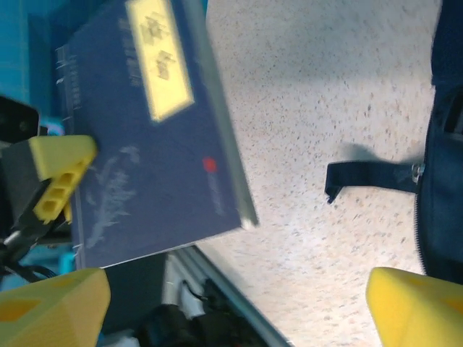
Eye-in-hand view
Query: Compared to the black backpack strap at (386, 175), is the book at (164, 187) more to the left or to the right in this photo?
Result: left
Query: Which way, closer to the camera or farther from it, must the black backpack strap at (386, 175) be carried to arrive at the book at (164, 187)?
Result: closer
